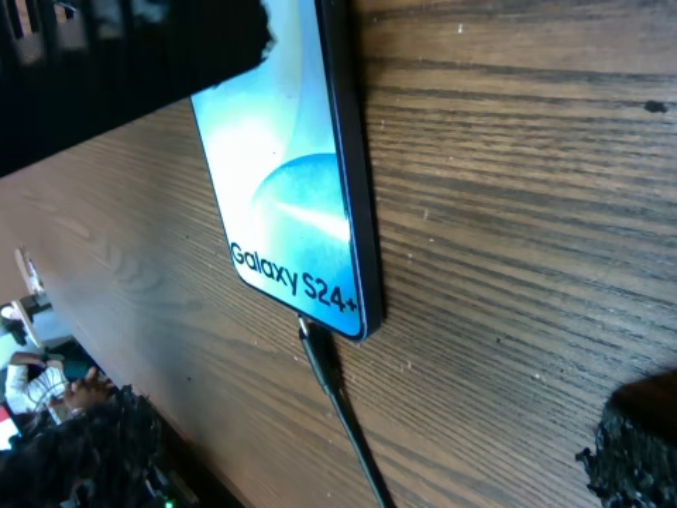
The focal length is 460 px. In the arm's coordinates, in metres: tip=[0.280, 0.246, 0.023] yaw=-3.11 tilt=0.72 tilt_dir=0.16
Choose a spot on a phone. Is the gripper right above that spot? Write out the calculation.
Phone: at (279, 127)
Spot straight below the gripper: (470, 336)
Offset right in the picture ≈ -0.061 m
Offset up in the picture ≈ 0.045 m
Picture right, in the arm's axes = (cos(yaw), sin(yaw)) = (cos(-3.11), sin(-3.11)) = (-1.000, -0.032)
Picture up, in the arm's axes = (-sin(yaw), cos(yaw)) = (0.032, -1.000)
Move = offset right × picture right + offset up × picture up = -0.061 × (-1.000, -0.032) + 0.045 × (0.032, -1.000) = (0.062, -0.043) m
Goal = tip + move = (0.280, 0.246) + (0.062, -0.043) = (0.342, 0.203) m
Distance to move = √(0.062² + (-0.043)²) = 0.075 m
Lined up (within 0.02 m)? 0.075 ≥ 0.02, so no
